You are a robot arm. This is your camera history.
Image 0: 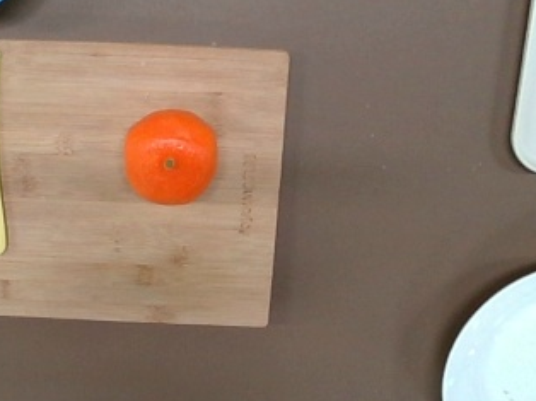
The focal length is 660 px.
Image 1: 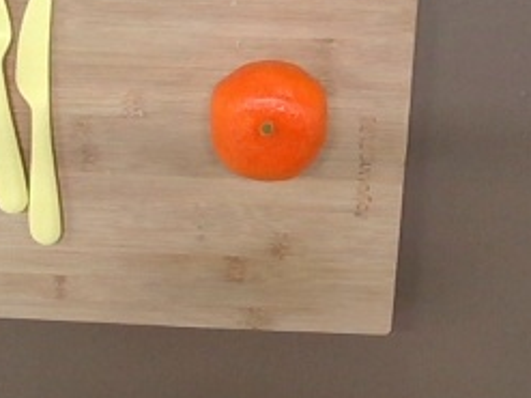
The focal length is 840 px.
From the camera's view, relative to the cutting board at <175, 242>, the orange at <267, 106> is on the right.
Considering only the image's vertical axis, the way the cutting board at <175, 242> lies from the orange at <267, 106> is down.
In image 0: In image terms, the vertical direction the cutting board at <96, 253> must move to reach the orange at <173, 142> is up.
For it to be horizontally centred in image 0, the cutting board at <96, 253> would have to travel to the right.
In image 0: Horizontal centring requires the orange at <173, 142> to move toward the right.
